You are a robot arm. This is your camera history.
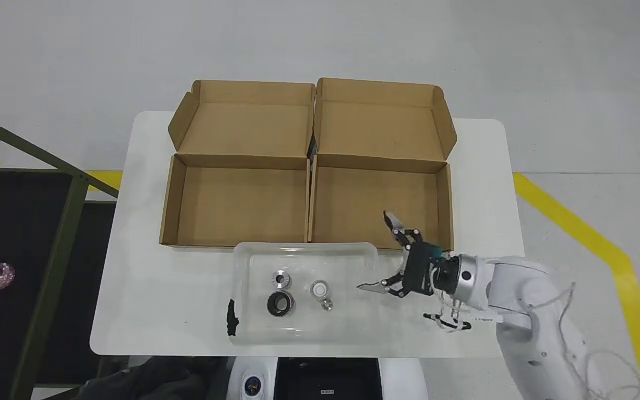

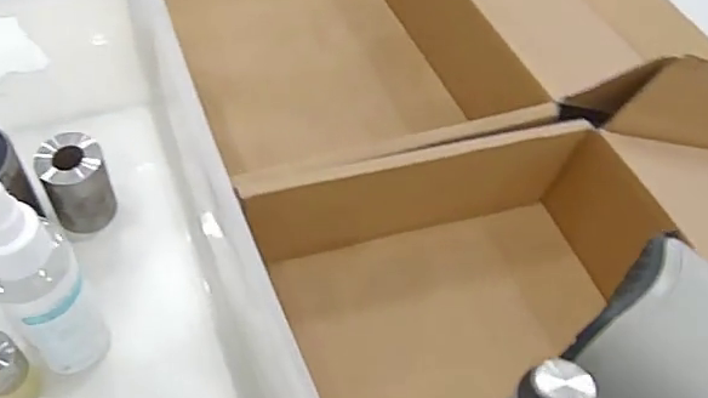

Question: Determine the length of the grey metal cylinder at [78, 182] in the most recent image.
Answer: 6.2 cm

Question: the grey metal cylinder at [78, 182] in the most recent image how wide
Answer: 3.6 cm

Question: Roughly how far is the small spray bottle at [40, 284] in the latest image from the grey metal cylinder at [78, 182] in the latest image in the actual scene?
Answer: 9.4 cm

